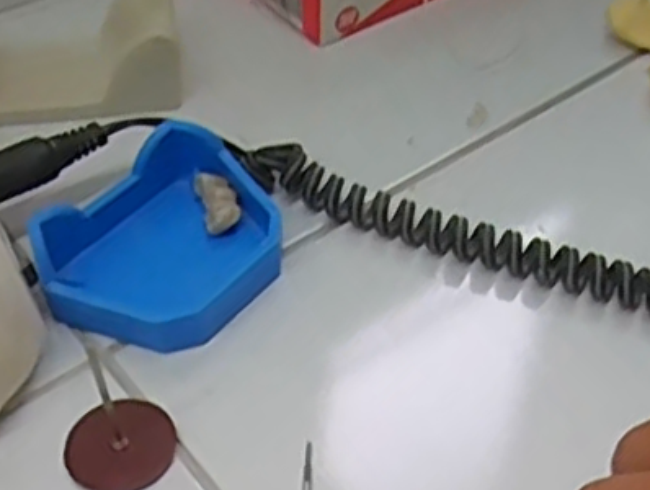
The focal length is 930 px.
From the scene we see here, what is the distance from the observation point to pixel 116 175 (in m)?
0.326

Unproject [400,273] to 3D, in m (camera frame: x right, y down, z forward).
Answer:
(0.027, 0.010, 0.325)

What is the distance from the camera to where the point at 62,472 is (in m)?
0.264

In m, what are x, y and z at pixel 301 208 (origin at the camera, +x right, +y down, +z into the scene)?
(-0.008, -0.013, 0.337)

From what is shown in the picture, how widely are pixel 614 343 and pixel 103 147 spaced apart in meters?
0.187

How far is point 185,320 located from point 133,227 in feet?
0.180

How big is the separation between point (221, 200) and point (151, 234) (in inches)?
1.06

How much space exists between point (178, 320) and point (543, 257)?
12.1 centimetres

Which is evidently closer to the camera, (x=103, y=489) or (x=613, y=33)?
(x=103, y=489)

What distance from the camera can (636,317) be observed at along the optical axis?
30.4 centimetres

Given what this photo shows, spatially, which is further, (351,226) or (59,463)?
(351,226)

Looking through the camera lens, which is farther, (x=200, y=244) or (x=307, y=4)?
(x=307, y=4)

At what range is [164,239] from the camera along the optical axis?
0.324 m

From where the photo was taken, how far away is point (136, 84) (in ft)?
1.197

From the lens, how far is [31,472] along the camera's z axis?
263 millimetres

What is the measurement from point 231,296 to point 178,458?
55mm

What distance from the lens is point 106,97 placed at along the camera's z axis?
14.46 inches

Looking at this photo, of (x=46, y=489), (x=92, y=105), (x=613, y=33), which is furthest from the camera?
(x=613, y=33)

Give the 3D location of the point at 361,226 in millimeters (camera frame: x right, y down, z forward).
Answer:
(13, -7, 328)

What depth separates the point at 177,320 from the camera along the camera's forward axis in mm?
288

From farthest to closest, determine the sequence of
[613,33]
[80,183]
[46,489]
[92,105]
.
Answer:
1. [613,33]
2. [92,105]
3. [80,183]
4. [46,489]

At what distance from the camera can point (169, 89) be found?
1.219 ft

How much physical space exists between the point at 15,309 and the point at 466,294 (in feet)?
0.494
